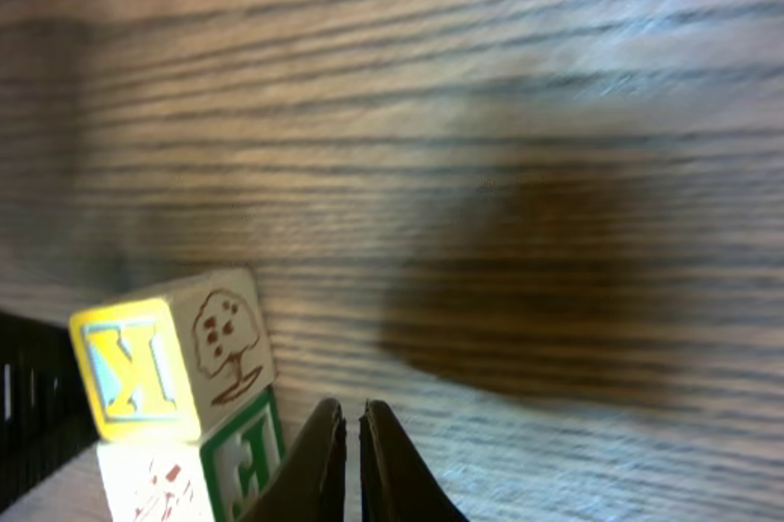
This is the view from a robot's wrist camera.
How far ahead of the fingertips is the red drawing located at column 225, row 325, measured along the gripper's pointing direction (mm)? Number only.
20
lateral delta fingertips to the red drawing located at column 225, row 325
(Unit: mm) Number only. Positive means right.
-28
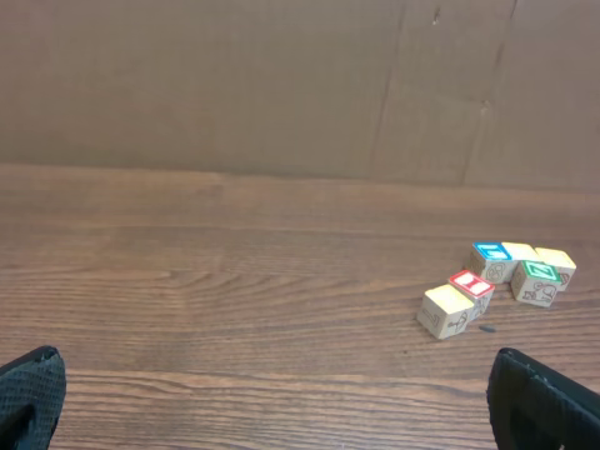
How far ahead of the fingertips is the red-bordered wooden cube located at column 471, row 285, measured along the gripper's pointing direction (mm)? Number only.
223
lateral delta fingertips to the red-bordered wooden cube located at column 471, row 285
(Unit: mm) Number only. Positive means right.
+175
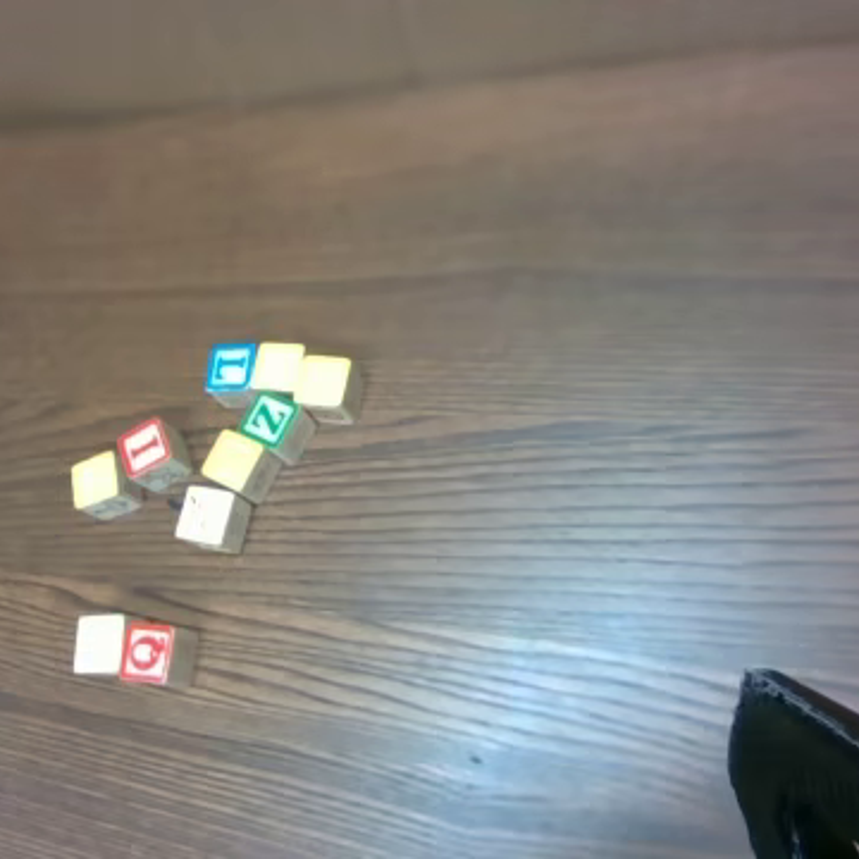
How far ahead of the fingertips is the pale lettered cube located at column 213, row 514, measured along the gripper's pointing direction (mm)? Number only.
306
lateral delta fingertips to the pale lettered cube located at column 213, row 514
(Unit: mm) Number only. Use signs: + is right.
-81
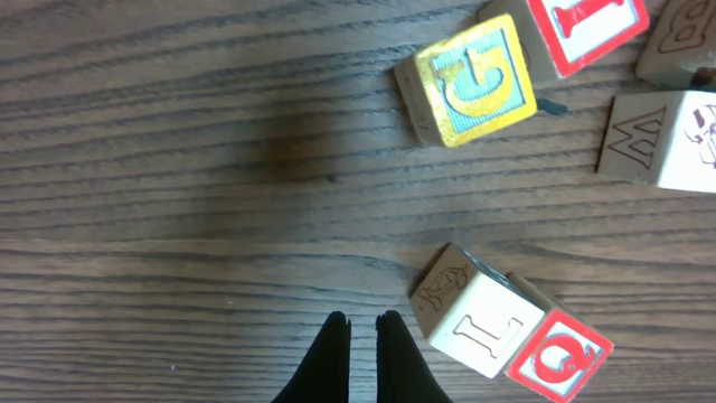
How far ahead of the fingertips is the pale lettered cube located at column 478, row 317, measured along the gripper's pointing direction (mm)? Number only.
21
lateral delta fingertips to the pale lettered cube located at column 478, row 317
(Unit: mm) Number only. Use signs: + is right.
+40
